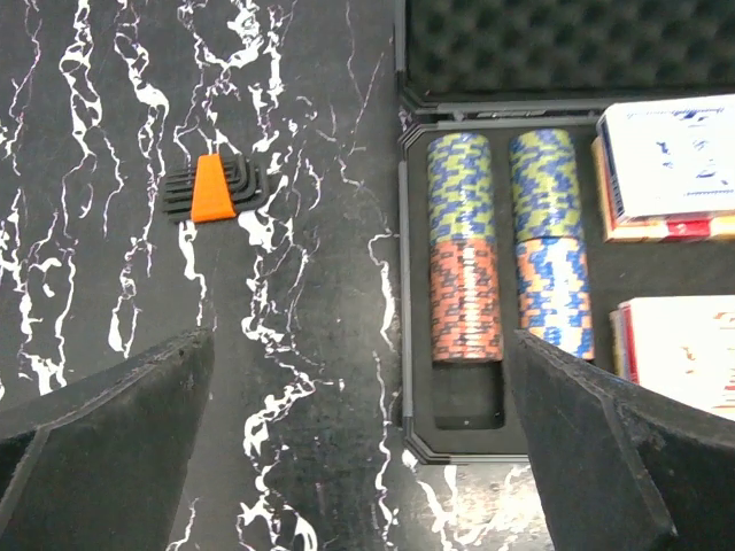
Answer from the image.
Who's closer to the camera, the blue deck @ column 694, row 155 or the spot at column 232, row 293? The blue deck @ column 694, row 155
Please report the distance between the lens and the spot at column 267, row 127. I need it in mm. 382 mm
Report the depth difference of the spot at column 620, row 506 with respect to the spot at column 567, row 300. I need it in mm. -188 mm
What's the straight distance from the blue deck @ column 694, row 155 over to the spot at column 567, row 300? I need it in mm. 105 mm
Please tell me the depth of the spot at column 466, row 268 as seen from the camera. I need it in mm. 281 mm
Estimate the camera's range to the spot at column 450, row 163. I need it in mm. 295 mm
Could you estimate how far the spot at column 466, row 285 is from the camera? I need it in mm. 280 mm
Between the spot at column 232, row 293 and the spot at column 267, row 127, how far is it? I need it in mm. 130 mm
